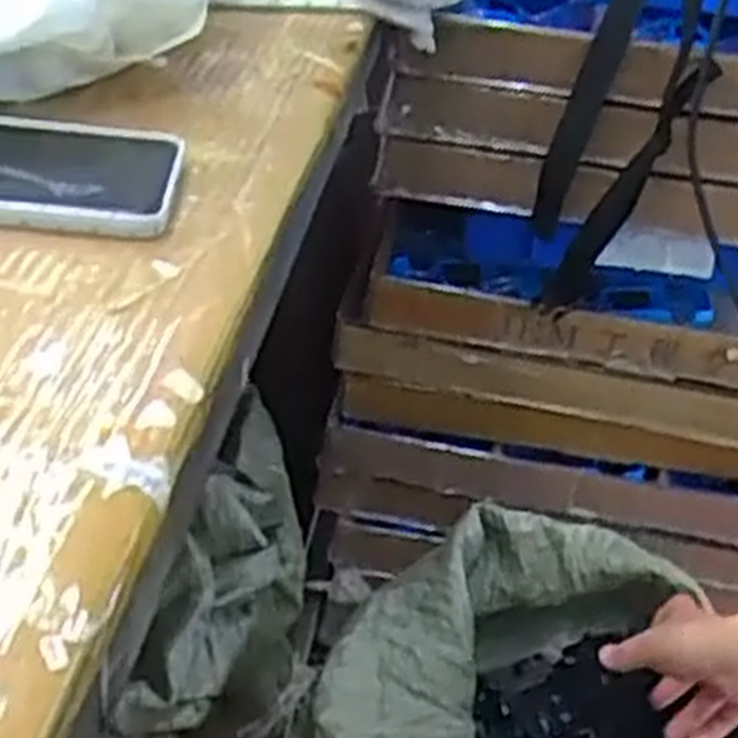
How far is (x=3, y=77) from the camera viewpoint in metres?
0.55

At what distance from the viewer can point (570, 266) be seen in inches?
36.79

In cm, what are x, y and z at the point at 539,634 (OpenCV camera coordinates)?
(13.3, 20.7, 90.5)

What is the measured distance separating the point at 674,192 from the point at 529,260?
0.475ft

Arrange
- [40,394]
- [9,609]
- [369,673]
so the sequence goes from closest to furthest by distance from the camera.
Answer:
[9,609]
[40,394]
[369,673]

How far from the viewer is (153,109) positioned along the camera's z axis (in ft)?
1.89

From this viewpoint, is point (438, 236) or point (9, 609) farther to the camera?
point (438, 236)

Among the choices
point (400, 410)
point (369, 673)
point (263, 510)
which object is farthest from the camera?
point (400, 410)

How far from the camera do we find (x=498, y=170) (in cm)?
90.6

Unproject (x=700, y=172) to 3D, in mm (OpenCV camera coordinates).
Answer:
(244, -144, 834)

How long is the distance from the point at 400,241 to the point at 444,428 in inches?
6.96

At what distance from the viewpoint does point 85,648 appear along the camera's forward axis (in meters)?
0.32

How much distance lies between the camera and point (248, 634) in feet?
2.86

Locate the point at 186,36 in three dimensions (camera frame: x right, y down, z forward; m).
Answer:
(-0.096, -0.175, 0.604)

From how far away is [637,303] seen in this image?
981 millimetres

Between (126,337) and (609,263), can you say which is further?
(609,263)

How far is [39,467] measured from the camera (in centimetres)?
37.2

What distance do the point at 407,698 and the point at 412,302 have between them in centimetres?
32.0

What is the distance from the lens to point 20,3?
0.54 meters

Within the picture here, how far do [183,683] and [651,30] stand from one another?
0.60 metres

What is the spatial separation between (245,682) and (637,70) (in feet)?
1.81

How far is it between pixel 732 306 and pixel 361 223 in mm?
325

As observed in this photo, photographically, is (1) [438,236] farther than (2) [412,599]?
Yes
